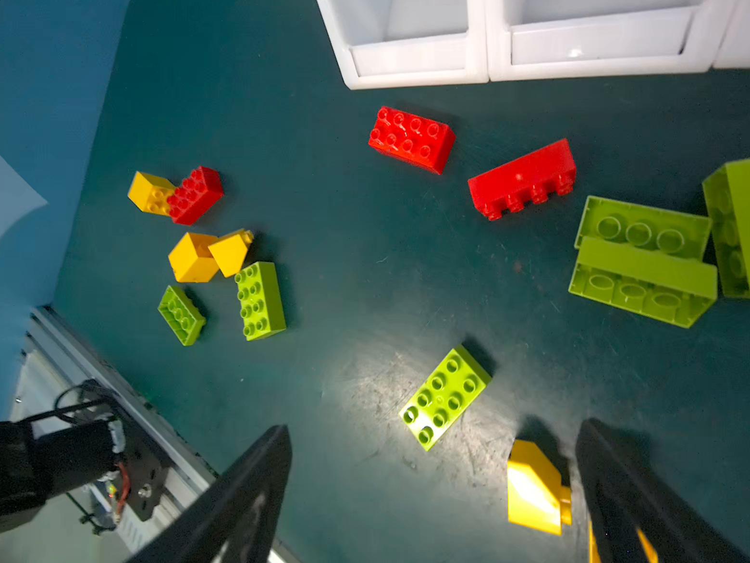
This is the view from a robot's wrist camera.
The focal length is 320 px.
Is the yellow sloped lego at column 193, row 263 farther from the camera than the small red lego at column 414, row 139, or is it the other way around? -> The yellow sloped lego.
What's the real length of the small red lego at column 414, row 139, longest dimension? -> Somewhere around 6.7 cm.
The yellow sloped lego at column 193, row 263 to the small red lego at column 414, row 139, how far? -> About 25.3 cm apart.
